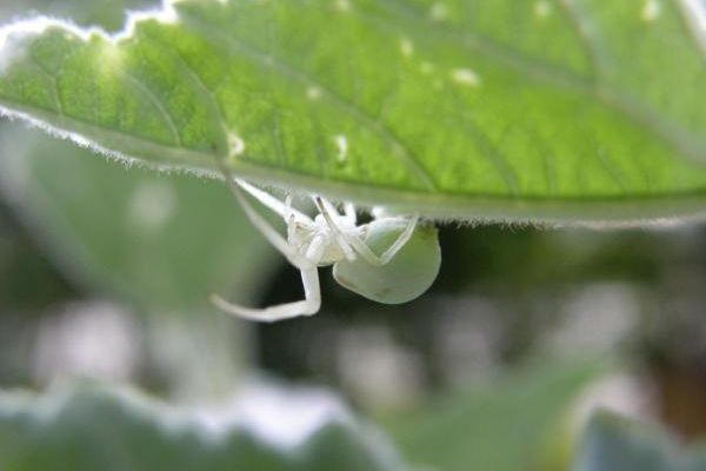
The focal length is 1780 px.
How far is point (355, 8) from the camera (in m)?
0.094
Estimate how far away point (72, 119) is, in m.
0.096
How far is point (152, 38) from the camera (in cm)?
9.6
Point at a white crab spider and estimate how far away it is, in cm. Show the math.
Pixel: (341, 251)
Edge pixels: (252, 223), (440, 263)
Apparent span = √((440 − 252)² + (263 − 223)²) = 192 px
True span ≈ 1.3 cm
Distance from the camera = focal length × true span / apparent span = 1780 × 1.3 / 192 = 12.1 cm
